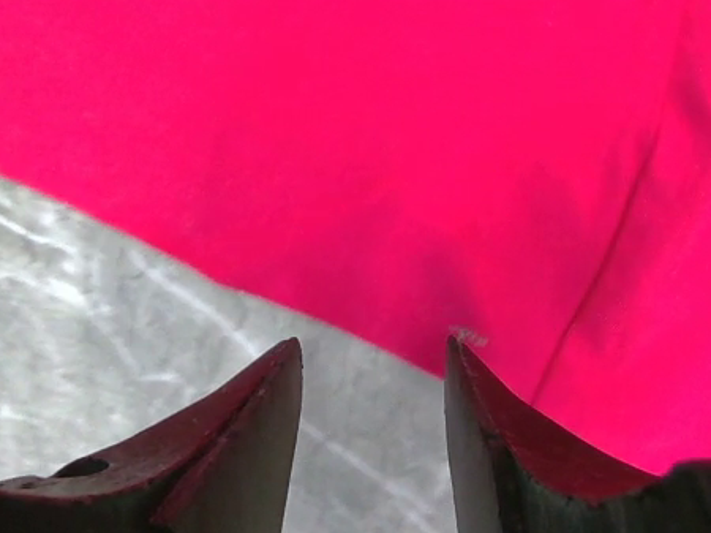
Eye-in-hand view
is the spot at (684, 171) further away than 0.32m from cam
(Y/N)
N
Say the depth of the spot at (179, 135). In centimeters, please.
~14.3cm
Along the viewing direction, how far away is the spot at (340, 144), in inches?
~5.5in
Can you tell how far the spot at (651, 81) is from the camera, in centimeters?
~12.4cm
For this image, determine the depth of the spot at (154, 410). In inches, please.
~7.1in
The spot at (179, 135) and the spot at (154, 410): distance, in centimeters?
~8.2cm
